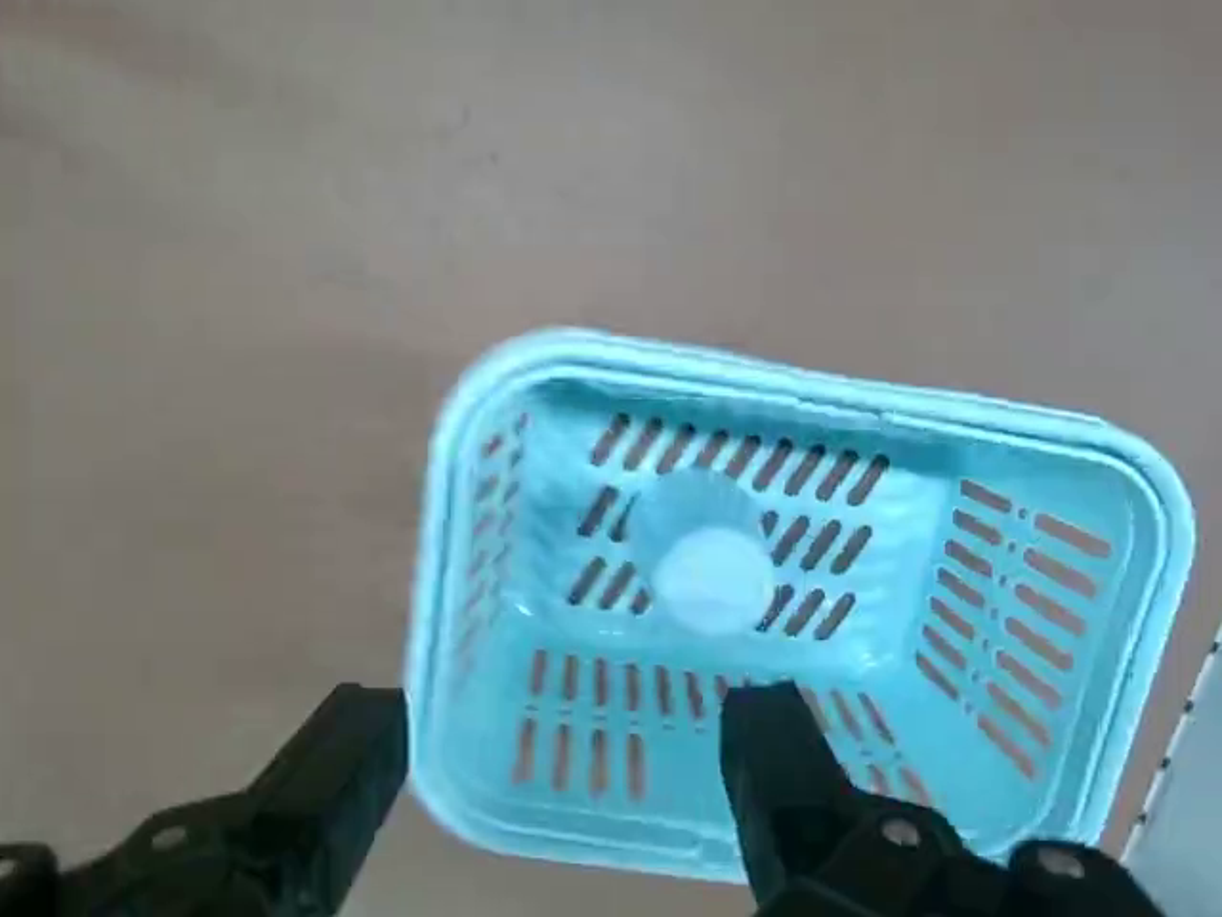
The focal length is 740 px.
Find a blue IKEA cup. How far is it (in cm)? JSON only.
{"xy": [711, 566], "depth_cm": 33.0}
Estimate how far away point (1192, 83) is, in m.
0.375
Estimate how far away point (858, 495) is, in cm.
41.5
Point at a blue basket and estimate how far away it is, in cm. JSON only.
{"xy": [802, 396], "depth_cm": 25.3}
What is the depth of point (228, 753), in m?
0.442
